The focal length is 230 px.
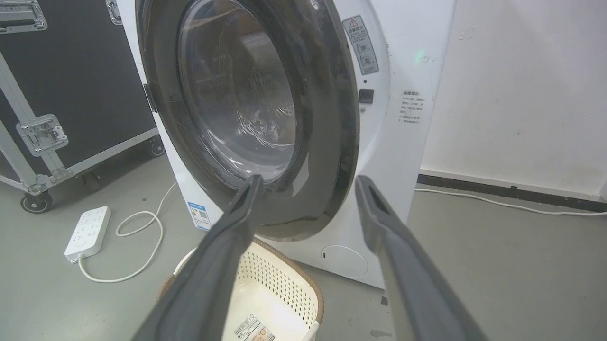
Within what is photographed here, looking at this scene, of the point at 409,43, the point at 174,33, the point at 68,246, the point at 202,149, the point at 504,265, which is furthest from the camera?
the point at 68,246

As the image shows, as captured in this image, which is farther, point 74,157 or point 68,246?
point 74,157

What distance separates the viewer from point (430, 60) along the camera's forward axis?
0.964 ft

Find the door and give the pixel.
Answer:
(332, 118)

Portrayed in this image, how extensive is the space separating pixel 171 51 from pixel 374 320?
0.714m

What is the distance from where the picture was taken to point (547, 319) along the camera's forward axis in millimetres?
485

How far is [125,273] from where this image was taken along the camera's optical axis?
2.168 feet

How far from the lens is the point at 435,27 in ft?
0.907

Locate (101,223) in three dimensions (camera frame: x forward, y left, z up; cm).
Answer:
(81.5, 72.8, -20.0)

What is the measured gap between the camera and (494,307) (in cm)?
52.5

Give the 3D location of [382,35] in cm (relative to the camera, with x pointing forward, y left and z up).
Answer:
(30.7, -10.7, 17.9)

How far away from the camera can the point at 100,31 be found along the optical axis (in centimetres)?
90.8

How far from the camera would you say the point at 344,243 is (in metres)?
0.523

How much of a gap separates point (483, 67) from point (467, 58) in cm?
5.2

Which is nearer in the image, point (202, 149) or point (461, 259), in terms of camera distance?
point (202, 149)

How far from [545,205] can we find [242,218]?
3.706 feet

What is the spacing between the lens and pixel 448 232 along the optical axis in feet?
2.392

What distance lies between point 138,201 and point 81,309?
1.541 feet

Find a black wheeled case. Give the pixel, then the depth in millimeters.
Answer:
(70, 85), 850 millimeters
